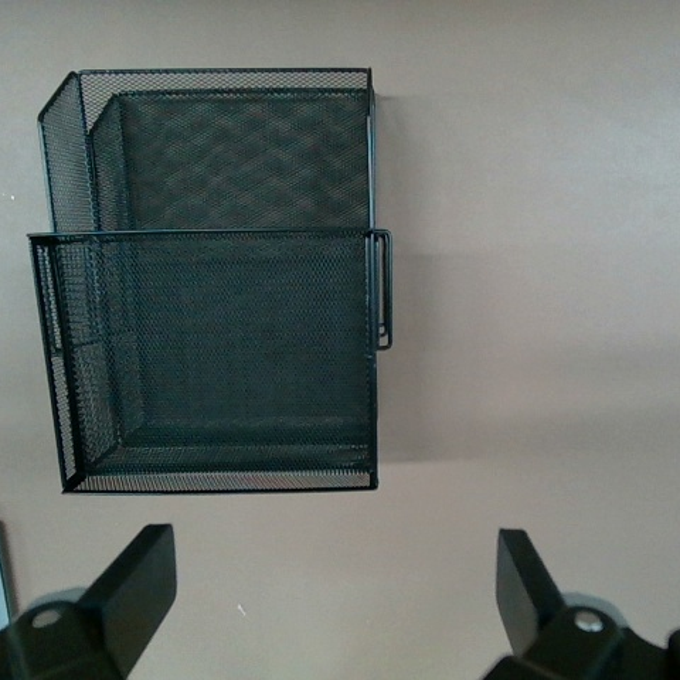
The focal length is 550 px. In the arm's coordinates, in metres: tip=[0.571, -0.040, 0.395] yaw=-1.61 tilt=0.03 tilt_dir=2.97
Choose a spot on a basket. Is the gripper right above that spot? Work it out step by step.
Basket: pixel (214, 261)
Where the gripper would land: (364, 346)
Error right in the image ≈ -0.144 m
Error up in the image ≈ 0.086 m
Image right, in the arm's axes = (cos(yaw), sin(yaw)) = (cos(-1.61), sin(-1.61)) = (-0.039, -0.999)
Image up, in the arm's axes = (-sin(yaw), cos(yaw)) = (0.999, -0.039)
Move = error right × image right + error up × image up = -0.144 × (-0.039, -0.999) + 0.086 × (0.999, -0.039) = (0.092, 0.141) m
Goal = tip + move = (0.571, -0.040) + (0.092, 0.141) = (0.663, 0.101) m
Distance to move = √(0.092² + 0.141²) = 0.168 m
Lined up (within 0.02 m)? 0.168 ≥ 0.02, so no
